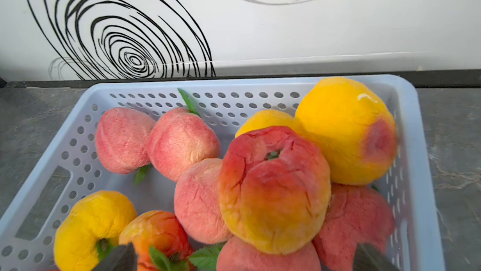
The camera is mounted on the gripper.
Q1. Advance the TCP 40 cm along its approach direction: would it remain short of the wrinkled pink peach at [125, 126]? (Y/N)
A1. N

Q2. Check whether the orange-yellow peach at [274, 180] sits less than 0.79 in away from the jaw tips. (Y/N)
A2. N

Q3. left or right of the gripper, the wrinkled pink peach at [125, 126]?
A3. left

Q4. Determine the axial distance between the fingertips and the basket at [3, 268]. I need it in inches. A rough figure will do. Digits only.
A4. 3

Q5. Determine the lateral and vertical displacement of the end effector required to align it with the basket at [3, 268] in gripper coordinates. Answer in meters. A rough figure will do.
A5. 0.22 to the left and 0.14 down

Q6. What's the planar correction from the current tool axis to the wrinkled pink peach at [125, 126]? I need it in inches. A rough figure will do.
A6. 5 to the left and 2 down

